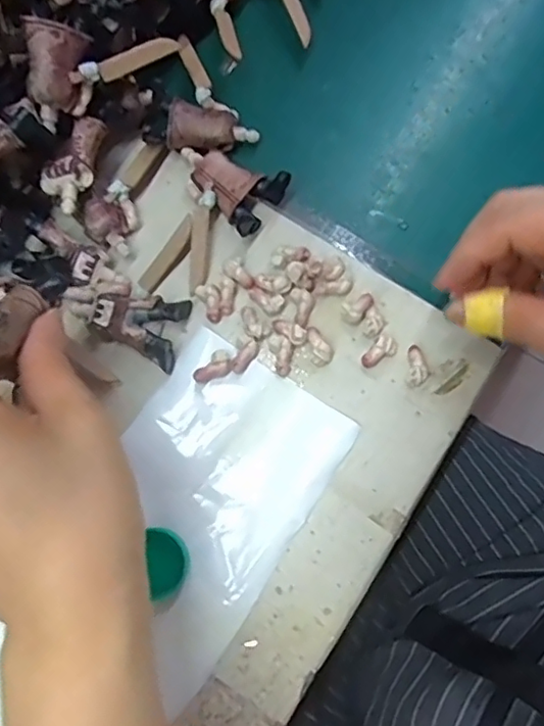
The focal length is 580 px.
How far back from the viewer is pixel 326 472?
28.9 centimetres

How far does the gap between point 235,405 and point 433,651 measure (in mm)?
212

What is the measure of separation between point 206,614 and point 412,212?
231 mm

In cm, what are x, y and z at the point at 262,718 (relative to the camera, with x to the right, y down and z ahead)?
(-0.4, 16.3, 26.9)

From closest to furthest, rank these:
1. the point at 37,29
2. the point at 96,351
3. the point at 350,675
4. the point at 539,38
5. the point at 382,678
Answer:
the point at 37,29
the point at 96,351
the point at 539,38
the point at 382,678
the point at 350,675

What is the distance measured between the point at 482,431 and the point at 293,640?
26.2cm

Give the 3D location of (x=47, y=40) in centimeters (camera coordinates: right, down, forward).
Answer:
(-10.0, -14.4, 26.0)

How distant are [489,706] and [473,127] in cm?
33.1

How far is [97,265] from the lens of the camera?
30.0 cm

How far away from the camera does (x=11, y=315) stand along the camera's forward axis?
22.1 cm

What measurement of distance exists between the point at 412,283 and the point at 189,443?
143mm

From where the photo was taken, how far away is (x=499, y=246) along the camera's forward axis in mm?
240

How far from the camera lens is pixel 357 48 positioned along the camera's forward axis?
1.118 ft

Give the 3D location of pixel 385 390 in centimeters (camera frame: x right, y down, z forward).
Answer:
(5.8, 1.4, 29.8)

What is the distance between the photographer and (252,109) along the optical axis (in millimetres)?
332

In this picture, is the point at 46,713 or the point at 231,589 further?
the point at 231,589

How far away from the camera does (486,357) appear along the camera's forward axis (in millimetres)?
299

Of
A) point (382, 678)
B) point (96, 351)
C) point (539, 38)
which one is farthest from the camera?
point (382, 678)

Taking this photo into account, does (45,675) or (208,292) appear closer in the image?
(45,675)

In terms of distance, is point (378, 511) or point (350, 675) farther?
point (350, 675)

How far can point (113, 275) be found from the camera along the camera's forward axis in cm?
30.5

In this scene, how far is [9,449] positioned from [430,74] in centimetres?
30.2

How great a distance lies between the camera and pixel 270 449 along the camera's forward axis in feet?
0.961
